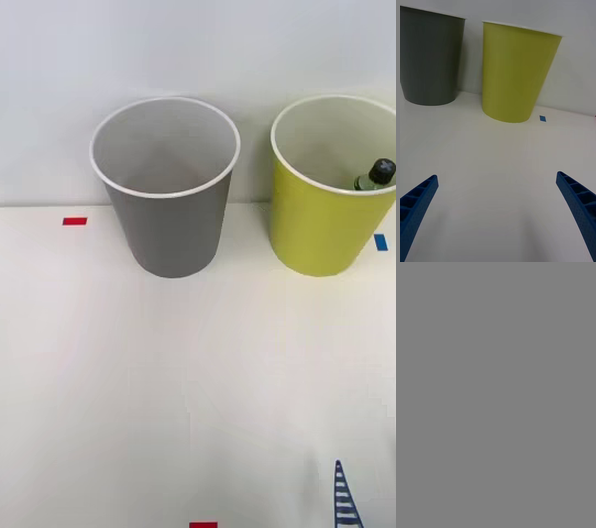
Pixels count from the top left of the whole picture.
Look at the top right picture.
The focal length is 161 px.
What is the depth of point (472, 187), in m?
0.26
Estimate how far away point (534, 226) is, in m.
0.22
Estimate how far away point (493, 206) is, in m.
0.24
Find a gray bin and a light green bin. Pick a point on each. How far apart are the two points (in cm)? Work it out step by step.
Gray bin: at (430, 62), depth ≈ 39.9 cm
Light green bin: at (516, 74), depth ≈ 37.9 cm
Gap in the image plane ≈ 21.6 cm
Depth gap = 39.9 − 37.9 = 2.0 cm
Straight-line distance = √(gap in the image plane² + depth gap²) = √(21.6² + 2.0²) = 21.7 cm
